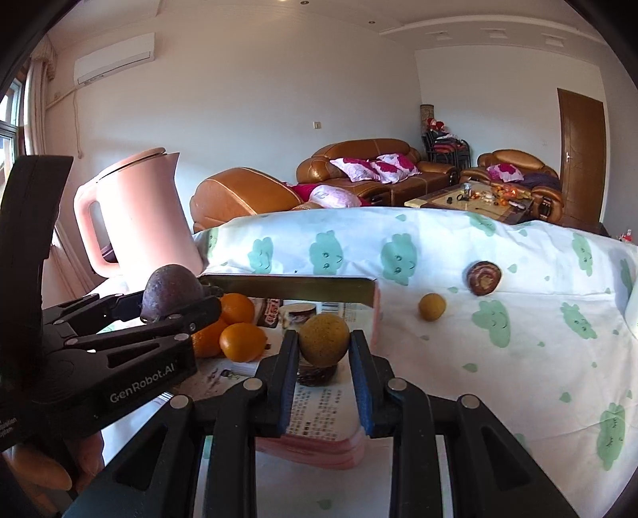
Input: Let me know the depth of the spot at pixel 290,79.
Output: 204.6 cm
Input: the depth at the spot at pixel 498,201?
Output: 146.3 cm
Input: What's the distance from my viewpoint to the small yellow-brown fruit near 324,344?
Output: 11.0 cm
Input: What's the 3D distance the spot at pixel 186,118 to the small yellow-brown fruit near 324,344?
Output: 241.7 cm
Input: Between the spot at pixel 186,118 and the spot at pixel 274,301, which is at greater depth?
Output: the spot at pixel 186,118
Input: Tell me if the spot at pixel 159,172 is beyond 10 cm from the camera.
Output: yep
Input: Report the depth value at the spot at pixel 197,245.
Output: 40.6 cm
